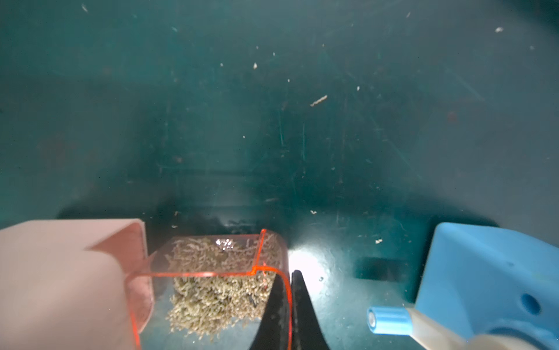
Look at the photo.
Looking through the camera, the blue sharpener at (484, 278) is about 79mm away.
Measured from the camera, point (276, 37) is 98mm away.
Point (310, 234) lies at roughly 112mm from the camera.
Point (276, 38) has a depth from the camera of 98mm.
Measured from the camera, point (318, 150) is 106mm away.
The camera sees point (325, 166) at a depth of 107mm.
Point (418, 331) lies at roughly 91mm from the camera.
